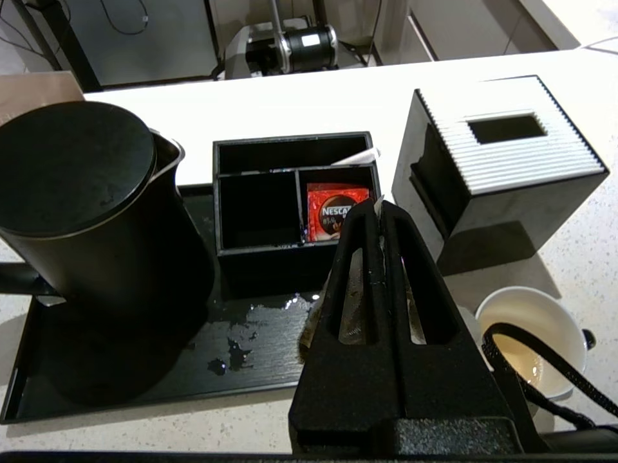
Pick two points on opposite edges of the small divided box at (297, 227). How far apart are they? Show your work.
Real size ≈ 16.0 cm
Opposite edges: (292, 136), (302, 291)
Size in pixels = sqrt((302 - 292)^2 + (291 - 136)^2) = 155 px
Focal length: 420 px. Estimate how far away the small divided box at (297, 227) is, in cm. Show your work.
Distance = focal length * real size / size in pixels = 420 * 16.0 / 155 = 43.4 cm
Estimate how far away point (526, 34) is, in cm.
85.4
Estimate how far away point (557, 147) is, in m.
0.362
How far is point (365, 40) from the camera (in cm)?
178.5
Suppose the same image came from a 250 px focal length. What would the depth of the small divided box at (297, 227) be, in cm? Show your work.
Distance = focal length * real size / size in pixels = 250 * 16.0 / 155 = 25.8 cm
